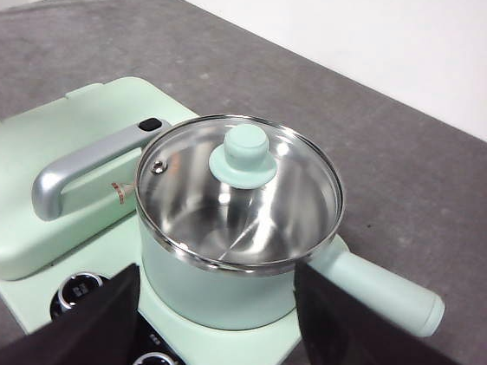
Against the chrome handle, is the steamer positioned right or left in this shot?
Answer: right
For the chrome handle to reach the steamer, which vertical direction in the image does it need to move?
Answer: down
